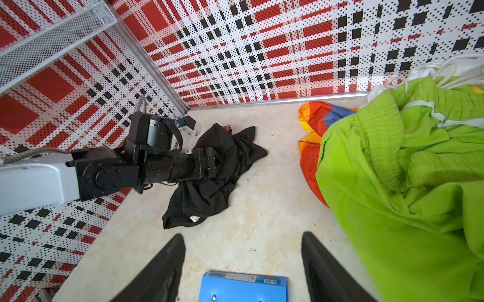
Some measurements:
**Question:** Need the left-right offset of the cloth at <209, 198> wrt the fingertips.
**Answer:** That's 3.1 in to the left.

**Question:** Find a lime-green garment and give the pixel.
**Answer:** <406, 195>

